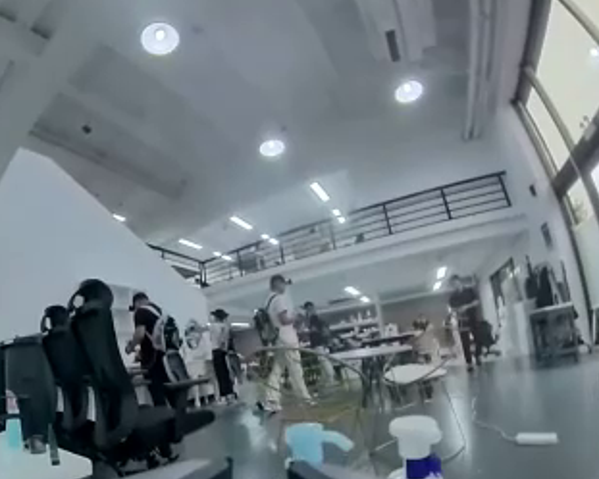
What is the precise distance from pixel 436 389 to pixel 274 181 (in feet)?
20.203

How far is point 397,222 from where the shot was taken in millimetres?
6256

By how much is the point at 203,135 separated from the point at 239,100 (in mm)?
1184

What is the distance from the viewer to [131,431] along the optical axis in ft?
2.848

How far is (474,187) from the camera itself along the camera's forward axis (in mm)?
5751

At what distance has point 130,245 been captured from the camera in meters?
4.066

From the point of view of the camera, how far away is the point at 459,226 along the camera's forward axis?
5412 millimetres

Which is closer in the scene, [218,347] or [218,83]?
[218,347]

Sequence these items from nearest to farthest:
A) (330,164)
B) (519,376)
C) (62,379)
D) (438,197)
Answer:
1. (62,379)
2. (519,376)
3. (438,197)
4. (330,164)

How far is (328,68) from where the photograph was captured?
5.232 m

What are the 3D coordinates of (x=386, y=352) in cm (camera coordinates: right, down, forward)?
(43.6, 53.6, 131.8)

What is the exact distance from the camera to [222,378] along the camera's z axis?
13.725 feet

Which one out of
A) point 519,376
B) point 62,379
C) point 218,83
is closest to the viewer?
point 62,379

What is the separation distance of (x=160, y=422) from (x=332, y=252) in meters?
5.468

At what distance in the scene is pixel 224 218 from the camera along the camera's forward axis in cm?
839.3

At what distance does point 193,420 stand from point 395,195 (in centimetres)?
669.0

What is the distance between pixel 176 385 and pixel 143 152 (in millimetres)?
6577

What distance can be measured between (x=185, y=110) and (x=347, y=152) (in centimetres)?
367.9

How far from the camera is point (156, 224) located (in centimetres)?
820.1

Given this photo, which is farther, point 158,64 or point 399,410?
point 158,64

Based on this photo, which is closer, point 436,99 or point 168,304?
point 168,304

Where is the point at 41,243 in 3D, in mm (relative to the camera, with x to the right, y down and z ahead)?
(-2847, -128, 2559)

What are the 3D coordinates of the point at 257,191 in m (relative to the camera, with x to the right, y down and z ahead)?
(-1.120, -1.319, 7.931)
